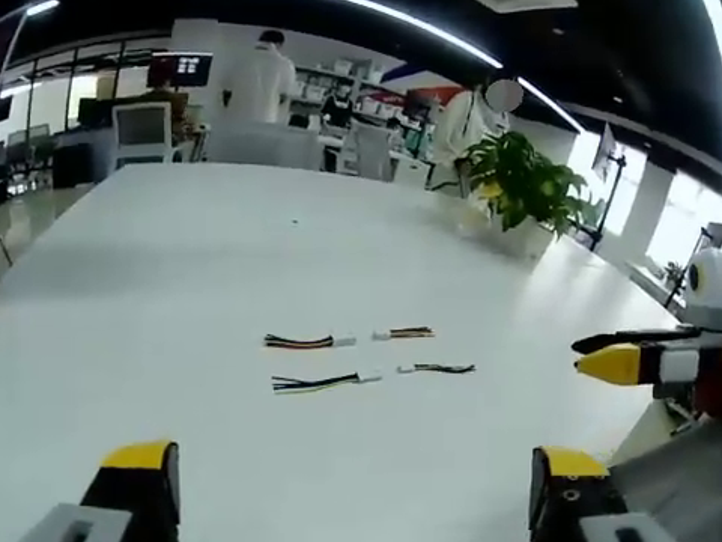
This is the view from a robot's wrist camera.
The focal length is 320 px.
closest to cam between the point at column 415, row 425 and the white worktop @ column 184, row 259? point at column 415, row 425
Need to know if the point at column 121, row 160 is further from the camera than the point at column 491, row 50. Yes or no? No
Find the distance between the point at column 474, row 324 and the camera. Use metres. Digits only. 0.418
